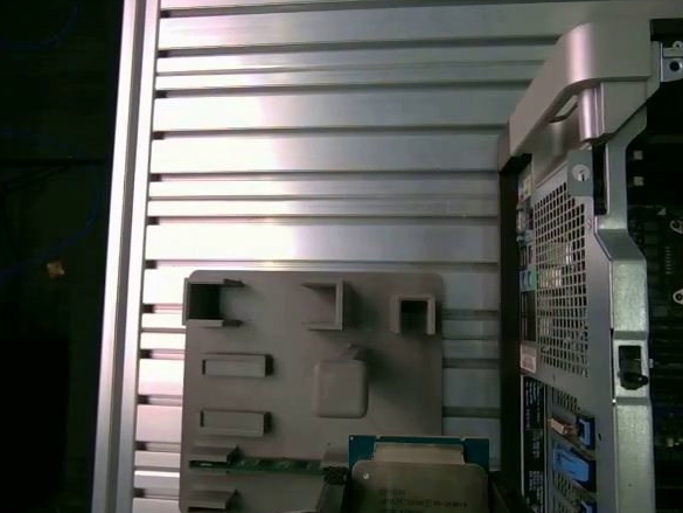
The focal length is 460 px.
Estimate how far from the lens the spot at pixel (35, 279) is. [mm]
1290 mm
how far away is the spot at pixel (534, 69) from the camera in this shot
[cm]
39.1 cm
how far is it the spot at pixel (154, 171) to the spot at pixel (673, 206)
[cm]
43.1 cm
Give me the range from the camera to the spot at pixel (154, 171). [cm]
42.2 cm
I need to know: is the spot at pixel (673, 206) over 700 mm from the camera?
no
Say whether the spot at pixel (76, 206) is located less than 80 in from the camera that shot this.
yes
